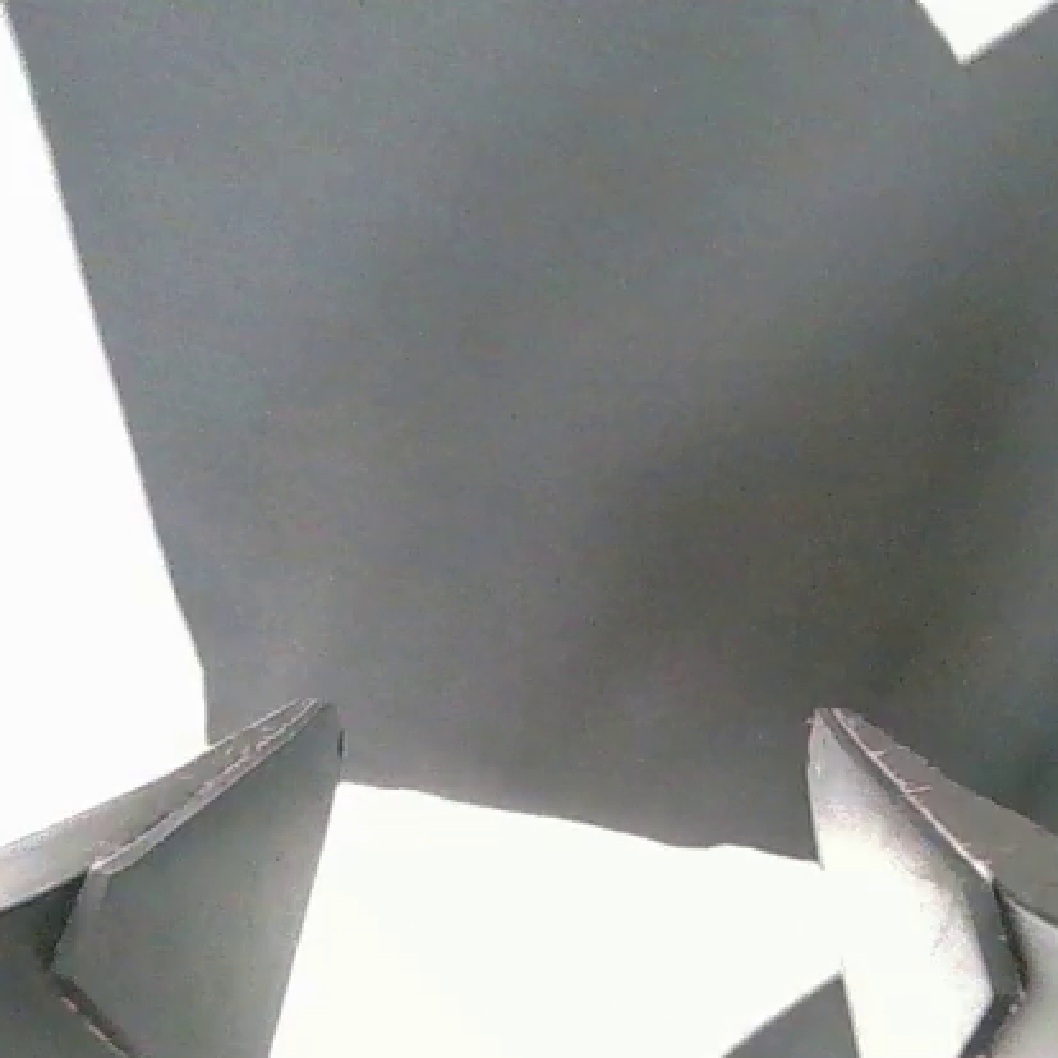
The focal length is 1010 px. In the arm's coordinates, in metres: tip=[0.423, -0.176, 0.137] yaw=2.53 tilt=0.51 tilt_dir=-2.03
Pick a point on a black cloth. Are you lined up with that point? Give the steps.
Black cloth: pixel (632, 376)
Spot straight below the gripper: (629, 492)
Error right in the image ≈ 0.000 m
Error up in the image ≈ 0.031 m
Image right, in the arm's axes = (cos(yaw), sin(yaw)) = (cos(2.53), sin(2.53)) = (-0.819, 0.574)
Image up, in the arm's axes = (-sin(yaw), cos(yaw)) = (-0.574, -0.819)
Move = error right × image right + error up × image up = 0.000 × (-0.819, 0.574) + 0.031 × (-0.574, -0.819) = (-0.018, -0.025) m
Goal = tip + move = (0.423, -0.176) + (-0.018, -0.025) = (0.405, -0.201) m
Length of the move = √((-0.018)² + (-0.025)²) = 0.031 m
Lined up (within 0.02 m)? 0.031 ≥ 0.02, so no
